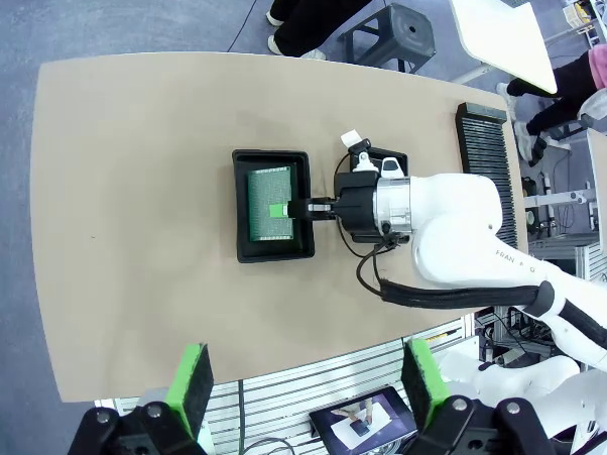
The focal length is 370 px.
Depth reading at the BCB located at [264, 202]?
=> It's 63.1 cm away.
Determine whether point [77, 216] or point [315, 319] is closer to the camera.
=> It's point [77, 216].
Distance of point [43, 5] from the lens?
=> Its depth is about 113.7 cm.
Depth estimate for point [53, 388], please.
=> I'd say 112.9 cm.
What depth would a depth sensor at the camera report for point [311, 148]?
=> I'd estimate 68.1 cm.
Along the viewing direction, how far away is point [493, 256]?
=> Depth: 37.8 cm.
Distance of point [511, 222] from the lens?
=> I'd say 88.5 cm.
